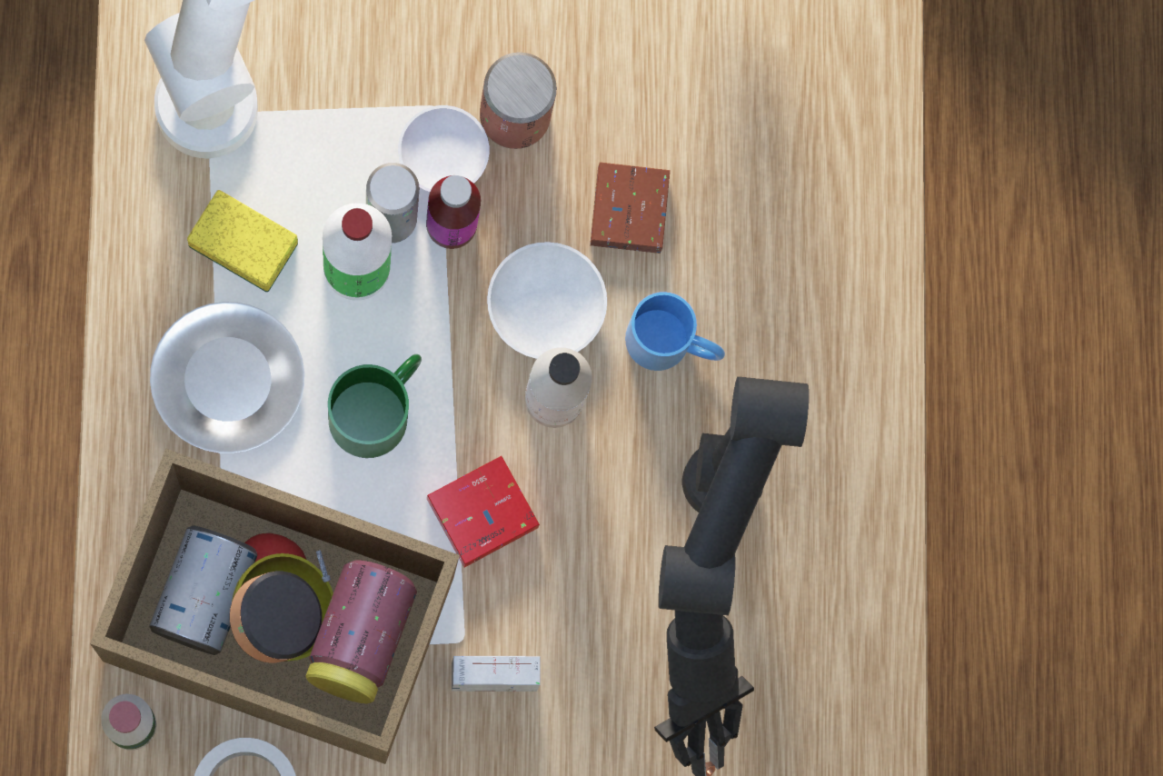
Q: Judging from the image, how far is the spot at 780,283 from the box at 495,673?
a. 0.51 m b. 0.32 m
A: a
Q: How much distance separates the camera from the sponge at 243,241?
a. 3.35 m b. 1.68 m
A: a
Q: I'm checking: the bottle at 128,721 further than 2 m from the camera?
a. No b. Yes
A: b
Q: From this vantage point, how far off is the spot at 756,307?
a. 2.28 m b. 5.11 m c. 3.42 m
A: c
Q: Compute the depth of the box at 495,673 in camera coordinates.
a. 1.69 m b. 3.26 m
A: b
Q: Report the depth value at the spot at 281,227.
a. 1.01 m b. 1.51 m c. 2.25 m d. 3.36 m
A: d
